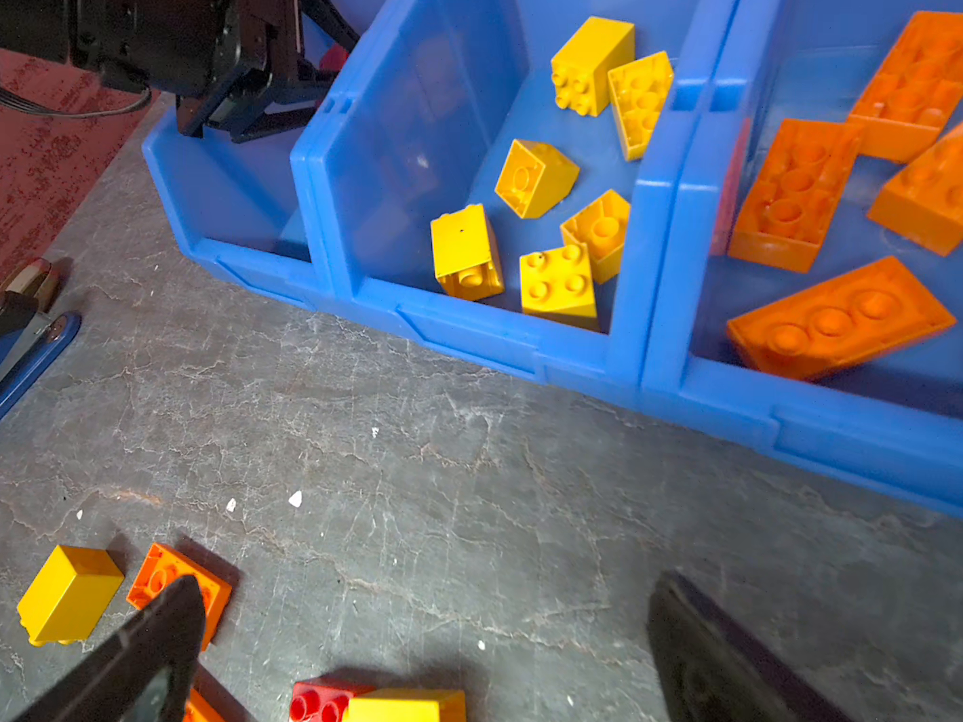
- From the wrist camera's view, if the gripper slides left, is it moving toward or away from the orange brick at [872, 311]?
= away from
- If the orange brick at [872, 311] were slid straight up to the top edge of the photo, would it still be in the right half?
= yes
